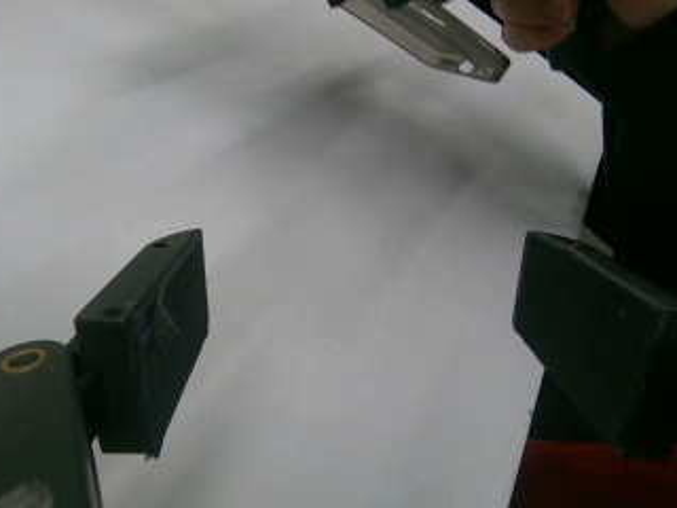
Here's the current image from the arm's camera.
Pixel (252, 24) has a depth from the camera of 302 millimeters.
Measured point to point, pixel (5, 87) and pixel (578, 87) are 497 millimeters apart.
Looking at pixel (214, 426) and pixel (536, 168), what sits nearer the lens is pixel (214, 426).
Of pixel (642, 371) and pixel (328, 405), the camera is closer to pixel (642, 371).
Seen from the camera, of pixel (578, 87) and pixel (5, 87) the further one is pixel (578, 87).
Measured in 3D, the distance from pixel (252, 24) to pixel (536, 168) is 232 millimeters.
